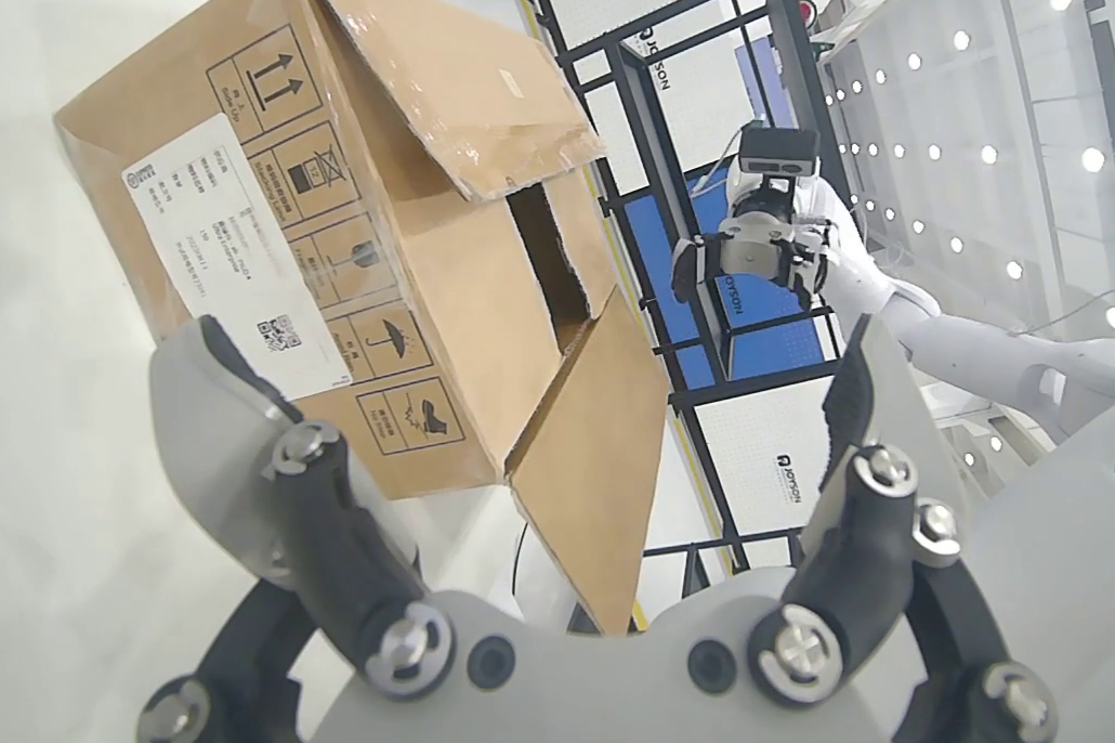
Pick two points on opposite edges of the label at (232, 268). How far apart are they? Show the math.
Physical size ≈ 12.4 cm
Edges: (172, 140), (294, 399)
Apparent size = √((294 − 172)² + (399 − 140)²) = 286 px
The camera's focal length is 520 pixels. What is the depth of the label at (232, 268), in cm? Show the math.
Distance from the camera = focal length × physical size ÷ apparent size = 520 × 12.4 ÷ 286 = 22.5 cm
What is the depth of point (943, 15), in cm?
526.2
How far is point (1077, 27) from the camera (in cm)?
394.6
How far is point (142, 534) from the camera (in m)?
0.215
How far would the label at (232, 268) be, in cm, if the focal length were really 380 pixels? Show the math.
Distance from the camera = focal length × physical size ÷ apparent size = 380 × 12.4 ÷ 286 = 16.5 cm
